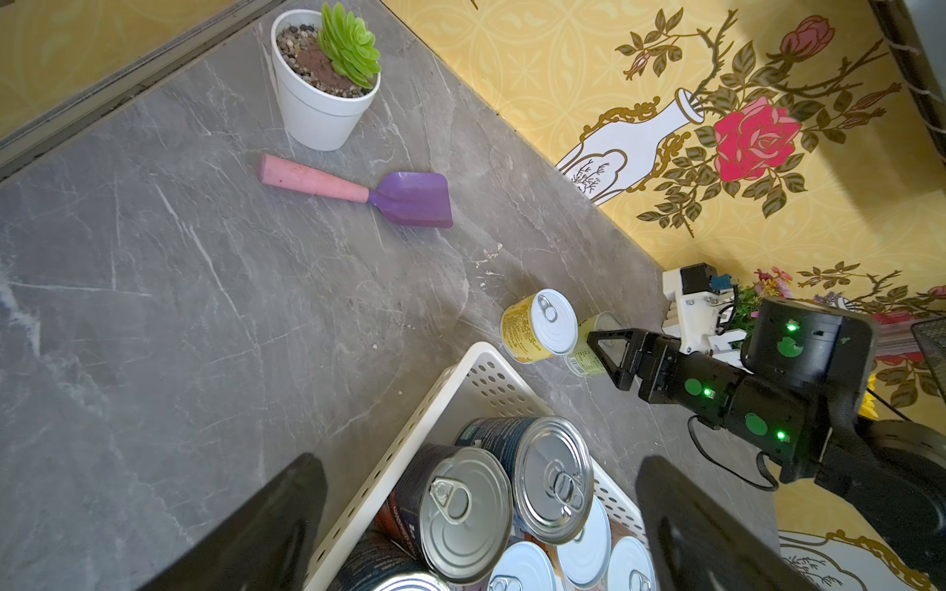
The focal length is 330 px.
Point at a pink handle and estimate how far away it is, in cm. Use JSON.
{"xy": [281, 173], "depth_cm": 30.4}
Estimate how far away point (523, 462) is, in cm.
25.6
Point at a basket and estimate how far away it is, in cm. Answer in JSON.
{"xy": [478, 388], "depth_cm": 35.5}
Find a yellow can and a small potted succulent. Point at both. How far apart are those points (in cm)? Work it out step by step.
Yellow can: at (540, 323), depth: about 38.0 cm
Small potted succulent: at (326, 66), depth: about 30.1 cm
Gap in the image plane: about 31.0 cm
Depth gap = 38.0 - 30.1 = 7.9 cm
Total distance = sqrt(gap in the image plane^2 + depth gap^2) = sqrt(31.0^2 + 7.9^2) = 32.0 cm
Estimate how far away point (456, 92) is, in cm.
52.1
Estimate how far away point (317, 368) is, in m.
0.30
